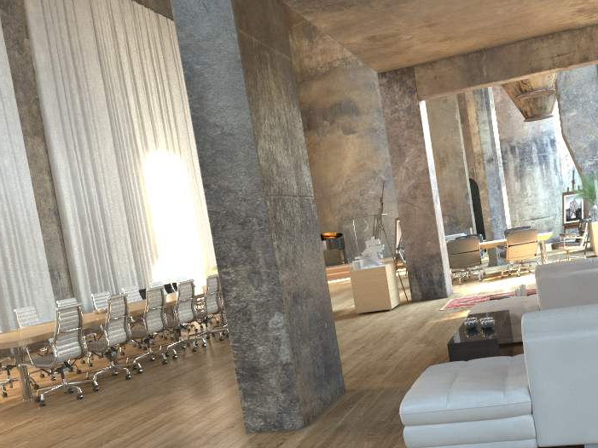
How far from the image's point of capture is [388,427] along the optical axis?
4.76 metres

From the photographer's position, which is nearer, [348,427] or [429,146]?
[348,427]

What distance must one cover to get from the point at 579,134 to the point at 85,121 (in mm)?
11714

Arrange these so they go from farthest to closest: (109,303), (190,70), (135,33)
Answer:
(135,33) → (109,303) → (190,70)

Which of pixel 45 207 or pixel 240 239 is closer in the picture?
pixel 240 239

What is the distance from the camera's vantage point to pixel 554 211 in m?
24.7

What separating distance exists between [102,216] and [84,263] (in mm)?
1543

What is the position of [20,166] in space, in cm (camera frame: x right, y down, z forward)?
(-572, -116, 1592)

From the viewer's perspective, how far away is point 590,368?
3605mm

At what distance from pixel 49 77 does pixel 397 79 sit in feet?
28.6

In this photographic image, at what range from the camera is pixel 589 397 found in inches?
142

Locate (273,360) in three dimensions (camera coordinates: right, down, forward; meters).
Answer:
(-0.18, 0.95, 5.17)

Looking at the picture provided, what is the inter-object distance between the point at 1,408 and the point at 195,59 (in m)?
5.11

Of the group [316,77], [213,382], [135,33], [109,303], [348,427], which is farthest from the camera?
[316,77]

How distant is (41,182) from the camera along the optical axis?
16726 mm

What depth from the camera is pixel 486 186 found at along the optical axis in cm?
1808

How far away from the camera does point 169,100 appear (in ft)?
74.8

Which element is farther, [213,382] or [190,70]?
[213,382]

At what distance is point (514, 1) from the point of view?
9.66 metres

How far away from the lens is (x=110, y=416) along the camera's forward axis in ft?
22.2

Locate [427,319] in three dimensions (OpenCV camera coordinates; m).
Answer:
(1.73, 1.29, 9.93)

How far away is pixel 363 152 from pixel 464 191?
7901 mm

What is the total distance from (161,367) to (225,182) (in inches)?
195
